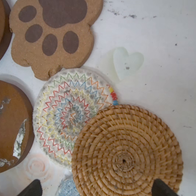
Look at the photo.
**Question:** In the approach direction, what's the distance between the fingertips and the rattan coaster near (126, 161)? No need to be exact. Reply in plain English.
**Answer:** Depth-wise, along the approach, the rattan coaster near (126, 161) lies in front of the fingers by 28 millimeters.

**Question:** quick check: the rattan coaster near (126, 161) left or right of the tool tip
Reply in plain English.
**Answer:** With the gripper as reference, the rattan coaster near (126, 161) sits to the right.

